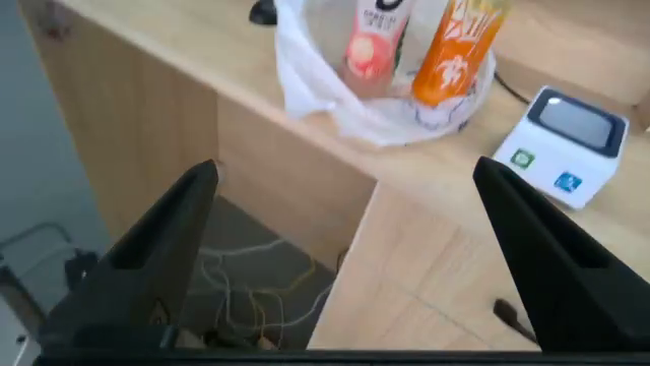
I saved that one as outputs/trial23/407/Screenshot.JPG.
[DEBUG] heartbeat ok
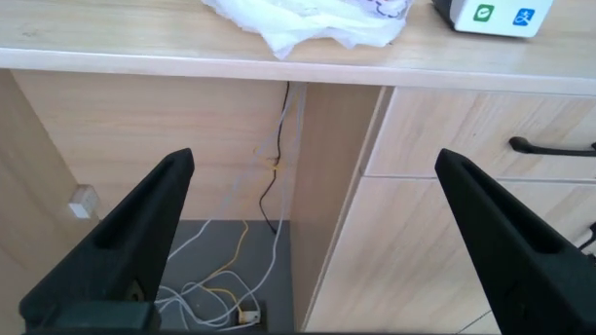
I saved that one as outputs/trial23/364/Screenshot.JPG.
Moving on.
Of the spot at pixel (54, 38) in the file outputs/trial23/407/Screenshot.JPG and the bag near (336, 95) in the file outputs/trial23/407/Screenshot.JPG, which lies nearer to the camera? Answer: The bag near (336, 95) in the file outputs/trial23/407/Screenshot.JPG
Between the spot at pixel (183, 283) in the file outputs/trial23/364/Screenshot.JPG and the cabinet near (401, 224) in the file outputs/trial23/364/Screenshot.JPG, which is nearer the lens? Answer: The cabinet near (401, 224) in the file outputs/trial23/364/Screenshot.JPG
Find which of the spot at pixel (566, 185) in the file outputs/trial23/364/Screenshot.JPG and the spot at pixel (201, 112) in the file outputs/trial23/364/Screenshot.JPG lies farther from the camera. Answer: The spot at pixel (201, 112) in the file outputs/trial23/364/Screenshot.JPG
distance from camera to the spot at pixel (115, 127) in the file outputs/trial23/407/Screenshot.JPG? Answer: Approx. 92.2 centimeters
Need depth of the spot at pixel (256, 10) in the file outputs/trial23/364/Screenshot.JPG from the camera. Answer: Approx. 25.5 centimeters
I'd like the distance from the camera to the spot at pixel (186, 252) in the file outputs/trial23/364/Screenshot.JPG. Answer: Approx. 115.8 centimeters
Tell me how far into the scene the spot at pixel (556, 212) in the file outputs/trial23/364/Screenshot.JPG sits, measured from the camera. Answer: Approx. 53.3 centimeters
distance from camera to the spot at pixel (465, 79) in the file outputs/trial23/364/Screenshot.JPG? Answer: Approx. 31.0 centimeters
